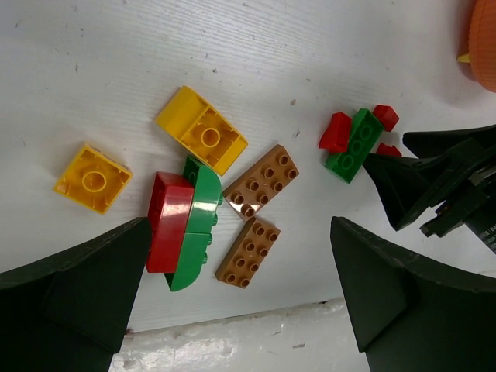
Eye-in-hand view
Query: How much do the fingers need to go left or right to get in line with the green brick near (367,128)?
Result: 114 millimetres right
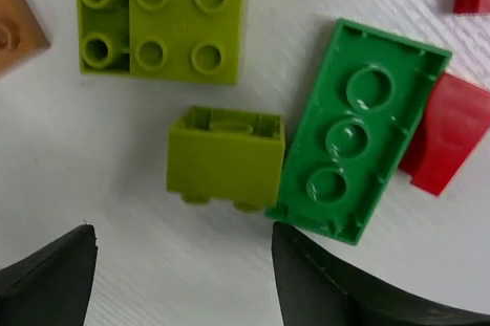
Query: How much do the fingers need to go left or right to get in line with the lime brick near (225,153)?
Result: 12 millimetres right
